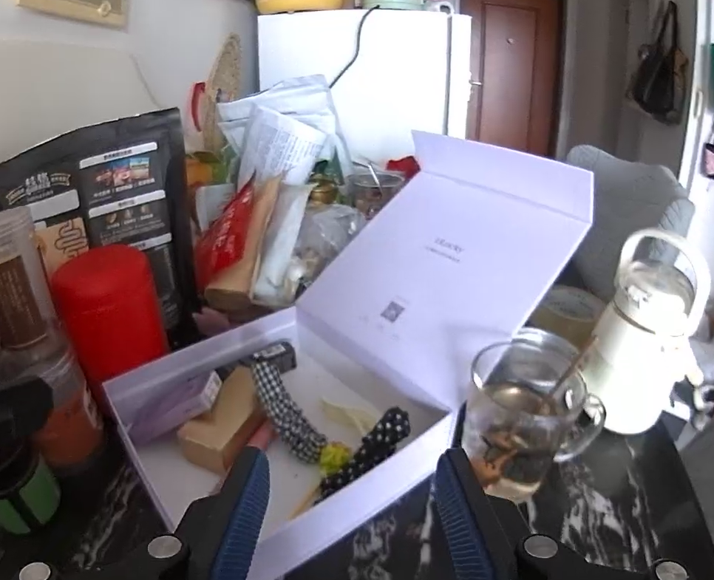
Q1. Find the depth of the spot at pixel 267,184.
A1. About 55.2 centimetres.

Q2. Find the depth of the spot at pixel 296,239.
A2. About 52.5 centimetres.

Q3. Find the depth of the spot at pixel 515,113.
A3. About 355.3 centimetres.

